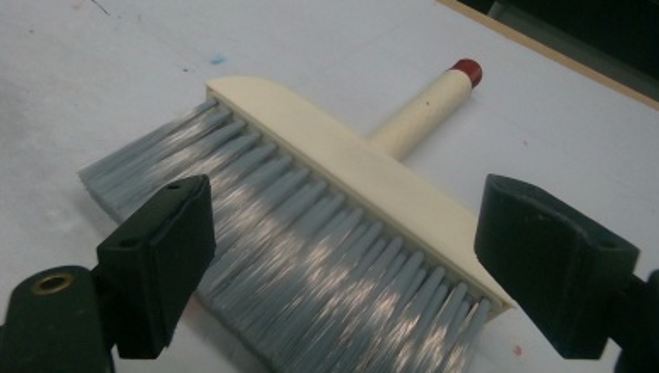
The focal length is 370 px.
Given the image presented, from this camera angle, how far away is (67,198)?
14.0cm

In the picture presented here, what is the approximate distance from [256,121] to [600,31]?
64.18 inches

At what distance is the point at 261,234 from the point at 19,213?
8.9 cm

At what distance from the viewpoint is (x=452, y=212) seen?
161 mm

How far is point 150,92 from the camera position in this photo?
0.190 metres

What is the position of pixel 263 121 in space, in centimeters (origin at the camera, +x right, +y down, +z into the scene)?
(-3.0, -2.9, 16.5)

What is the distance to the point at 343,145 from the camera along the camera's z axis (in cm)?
16.9

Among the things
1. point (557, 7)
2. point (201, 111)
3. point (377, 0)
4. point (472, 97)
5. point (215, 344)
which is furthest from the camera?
point (557, 7)

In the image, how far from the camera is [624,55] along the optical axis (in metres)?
1.344

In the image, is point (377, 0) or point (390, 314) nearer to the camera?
point (390, 314)

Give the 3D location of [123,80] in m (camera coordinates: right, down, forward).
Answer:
(-0.109, -0.056, 0.190)

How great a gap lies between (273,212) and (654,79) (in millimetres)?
1704

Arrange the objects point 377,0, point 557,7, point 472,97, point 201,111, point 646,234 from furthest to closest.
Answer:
point 557,7 > point 377,0 > point 472,97 > point 646,234 > point 201,111

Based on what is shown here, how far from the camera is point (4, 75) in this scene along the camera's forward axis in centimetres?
17.1

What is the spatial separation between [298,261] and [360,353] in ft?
0.126

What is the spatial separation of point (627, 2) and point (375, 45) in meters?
1.456

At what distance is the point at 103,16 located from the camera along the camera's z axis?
222 mm

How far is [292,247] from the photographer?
0.142 m

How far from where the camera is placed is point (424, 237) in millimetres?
149

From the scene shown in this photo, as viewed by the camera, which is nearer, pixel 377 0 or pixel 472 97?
pixel 472 97

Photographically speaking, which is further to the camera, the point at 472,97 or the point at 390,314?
the point at 472,97

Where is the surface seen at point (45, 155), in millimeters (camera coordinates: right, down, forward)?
(-119, -13, 149)

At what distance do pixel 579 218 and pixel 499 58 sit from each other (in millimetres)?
306
